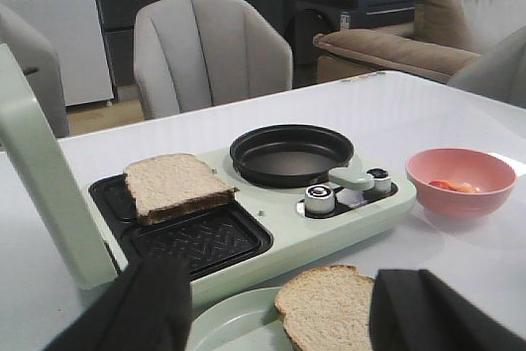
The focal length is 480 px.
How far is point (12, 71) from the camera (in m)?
0.385
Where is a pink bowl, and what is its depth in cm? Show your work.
Position in the image: (491, 175)
Edges: (413, 182), (514, 182)
Apparent size = 514 - 413 = 101 px
True size ≈ 12.3 cm
Distance = focal length × true size / apparent size = 480 × 12.3 / 101 = 58.5 cm
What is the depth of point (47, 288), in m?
0.523
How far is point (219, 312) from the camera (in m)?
0.457
